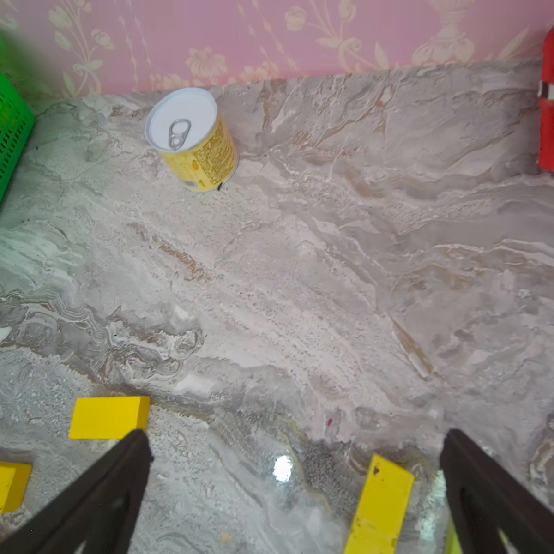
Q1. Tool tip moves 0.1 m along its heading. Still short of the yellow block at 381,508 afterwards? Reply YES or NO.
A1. NO

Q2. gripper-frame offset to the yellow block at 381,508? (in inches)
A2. 2.3 in to the right, then 5.4 in down, then 2.3 in forward

